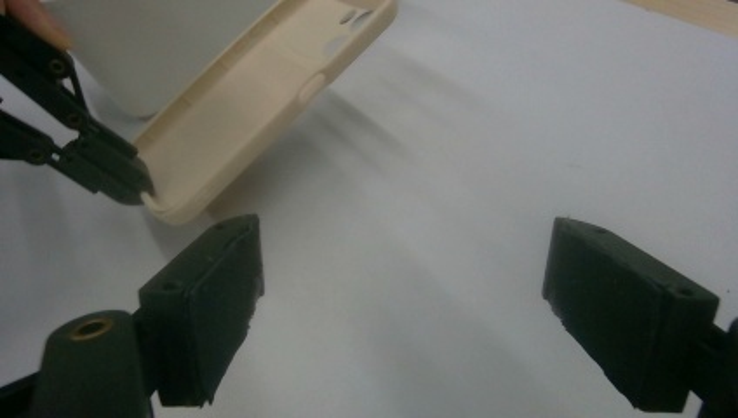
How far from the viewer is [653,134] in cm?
23.1

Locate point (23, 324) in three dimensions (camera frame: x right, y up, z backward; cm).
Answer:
(-18.4, -6.2, -20.1)

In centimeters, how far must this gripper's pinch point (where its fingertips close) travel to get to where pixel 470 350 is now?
8.9

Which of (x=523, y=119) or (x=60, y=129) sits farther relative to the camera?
(x=60, y=129)

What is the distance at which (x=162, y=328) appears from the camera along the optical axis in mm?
64

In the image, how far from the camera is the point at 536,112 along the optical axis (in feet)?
0.830

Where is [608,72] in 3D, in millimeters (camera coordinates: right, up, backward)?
(172, 98, -269)

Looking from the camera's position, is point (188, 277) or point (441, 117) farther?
point (441, 117)

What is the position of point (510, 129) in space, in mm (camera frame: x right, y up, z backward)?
(93, 52, -246)

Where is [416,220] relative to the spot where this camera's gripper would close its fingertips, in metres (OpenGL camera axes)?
(0.018, 0.000, -0.101)

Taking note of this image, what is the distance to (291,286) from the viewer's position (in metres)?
0.198

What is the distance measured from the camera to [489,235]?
20.3 centimetres

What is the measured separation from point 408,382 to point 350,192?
11.1 cm

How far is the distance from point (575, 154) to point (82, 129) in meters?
0.262

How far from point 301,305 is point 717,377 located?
0.525 feet

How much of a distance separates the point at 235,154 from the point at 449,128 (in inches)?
5.51

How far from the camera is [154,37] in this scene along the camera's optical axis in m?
0.254

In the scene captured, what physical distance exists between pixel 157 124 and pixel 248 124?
6.6cm

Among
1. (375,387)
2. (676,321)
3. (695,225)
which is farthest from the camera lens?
(695,225)

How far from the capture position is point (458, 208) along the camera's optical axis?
21.5 cm

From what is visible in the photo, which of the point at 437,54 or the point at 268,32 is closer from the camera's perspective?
the point at 268,32

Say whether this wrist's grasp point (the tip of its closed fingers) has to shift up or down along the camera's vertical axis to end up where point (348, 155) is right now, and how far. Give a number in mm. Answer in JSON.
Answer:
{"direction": "up", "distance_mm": 41}

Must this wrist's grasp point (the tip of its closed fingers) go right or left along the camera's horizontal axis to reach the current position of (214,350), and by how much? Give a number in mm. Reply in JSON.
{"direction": "left", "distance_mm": 38}

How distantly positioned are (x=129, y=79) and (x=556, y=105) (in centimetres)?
29.5

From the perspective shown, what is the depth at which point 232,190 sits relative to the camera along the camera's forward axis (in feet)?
0.788

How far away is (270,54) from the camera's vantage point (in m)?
0.232

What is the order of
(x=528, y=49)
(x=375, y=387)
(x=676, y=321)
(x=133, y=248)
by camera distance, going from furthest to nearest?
(x=528, y=49), (x=133, y=248), (x=375, y=387), (x=676, y=321)
